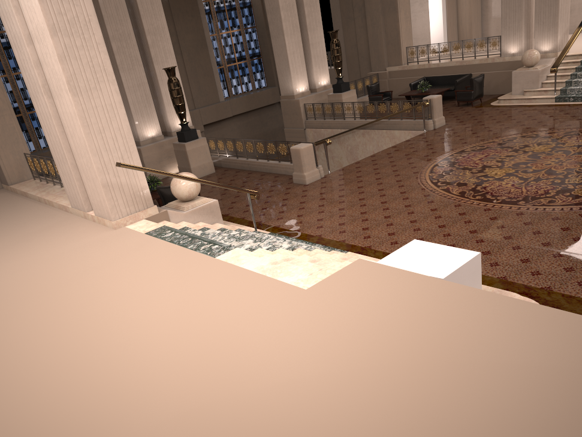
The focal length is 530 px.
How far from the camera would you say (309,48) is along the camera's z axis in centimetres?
1842

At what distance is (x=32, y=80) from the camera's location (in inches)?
321

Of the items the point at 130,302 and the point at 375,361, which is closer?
the point at 375,361

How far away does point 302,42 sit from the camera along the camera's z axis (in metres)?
18.6

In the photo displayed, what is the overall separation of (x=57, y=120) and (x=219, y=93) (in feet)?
54.0

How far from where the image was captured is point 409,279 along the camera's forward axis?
4.79 meters

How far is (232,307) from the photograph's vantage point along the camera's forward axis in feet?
16.0

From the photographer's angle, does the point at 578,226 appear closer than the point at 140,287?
No

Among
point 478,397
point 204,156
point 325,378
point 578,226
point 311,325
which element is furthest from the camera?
point 204,156

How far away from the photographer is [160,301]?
527 centimetres

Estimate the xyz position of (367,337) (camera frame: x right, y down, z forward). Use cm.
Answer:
(59, 91, 401)

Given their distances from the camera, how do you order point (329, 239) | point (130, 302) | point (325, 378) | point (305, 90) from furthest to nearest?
point (305, 90), point (329, 239), point (130, 302), point (325, 378)

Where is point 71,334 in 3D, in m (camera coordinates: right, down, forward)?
(-2.10, 1.10, 4.94)

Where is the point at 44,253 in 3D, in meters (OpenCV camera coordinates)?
(-3.47, 0.49, 7.42)

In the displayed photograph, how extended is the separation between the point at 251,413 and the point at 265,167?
34.4ft

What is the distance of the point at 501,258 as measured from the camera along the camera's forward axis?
22.7 feet

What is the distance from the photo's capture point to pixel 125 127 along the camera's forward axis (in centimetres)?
781

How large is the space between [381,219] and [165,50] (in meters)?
9.01

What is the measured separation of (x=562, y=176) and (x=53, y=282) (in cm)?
839

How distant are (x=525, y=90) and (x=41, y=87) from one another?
13.2 meters

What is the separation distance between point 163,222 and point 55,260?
178cm

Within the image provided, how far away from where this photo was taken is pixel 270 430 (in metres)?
3.20
